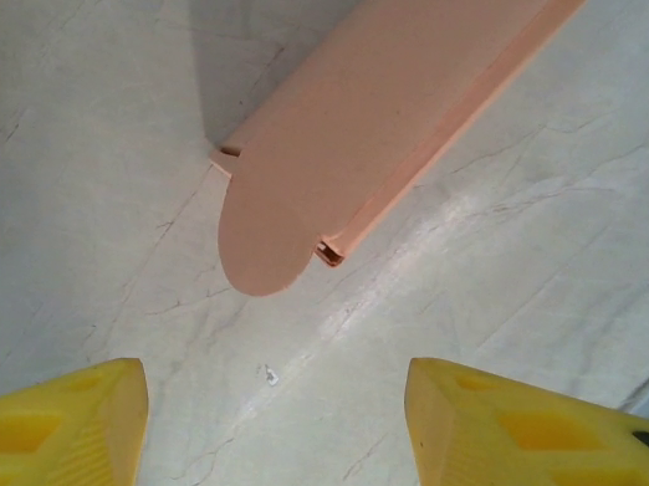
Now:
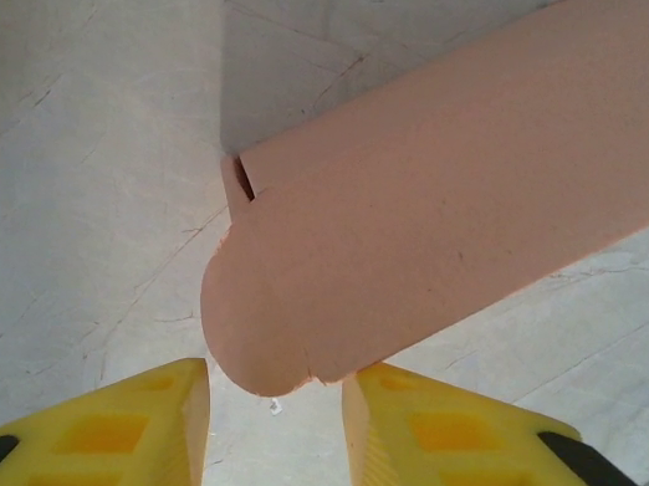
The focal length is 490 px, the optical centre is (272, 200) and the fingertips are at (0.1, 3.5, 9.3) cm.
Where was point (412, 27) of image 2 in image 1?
[319, 14]
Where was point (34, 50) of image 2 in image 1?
out of view
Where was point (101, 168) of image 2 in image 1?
[74, 183]
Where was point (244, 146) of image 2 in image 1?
[196, 141]
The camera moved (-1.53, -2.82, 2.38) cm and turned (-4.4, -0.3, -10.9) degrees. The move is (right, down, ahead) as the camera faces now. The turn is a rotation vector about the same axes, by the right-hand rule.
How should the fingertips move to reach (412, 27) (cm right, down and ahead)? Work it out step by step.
Match in image 1: (319, 14)
Lens distortion: small
Corrected for the turn = (319, 14) rotated by (4.4, 0.3, 10.9) degrees = (362, -17)
Shift in x = 362 - 412 = -50 px
Pixels from centre = 362 - 272 = 90 px
Depth = (focal length * move right - pixels from centre * move ahead) / shift = (490 * (-1.53) - 90 * 2.38) / (-50) = (-749.7 - 214.2) / (-50) = -963.9 / (-50) = 19.3 cm
Right of the camera = (x - centre x) * depth / focal length = (412 - 272) * 19.3 / 490 = 5.5 cm
Down from the camera = (y - centre y) * depth / focal length = (27 - 200) * 19.3 / 490 = -6.8 cm
From the fingertips = (right, down, depth) - fingertips = (5.5, -6.8, 19.3) - (0.1, 3.5, 9.3) = (5.4, -10.3, 10.0) cm
Between the fingers? no
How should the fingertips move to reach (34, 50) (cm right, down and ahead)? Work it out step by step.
Match in image 1: out of view, so can't triangulate
Estimated depth: about 18.3 cm
Right of the camera = (x - centre x) * depth / focal length = (34 - 272) * 18.3 / 490 = -8.9 cm
Down from the camera = (y - centre y) * depth / focal length = (50 - 200) * 18.3 / 490 = -5.6 cm
From the fingertips = (right, down, depth) - fingertips = (-8.9, -5.6, 18.3) - (0.1, 3.5, 9.3) = (-9.0, -9.1, 9.0) cm
Between the fingers? no
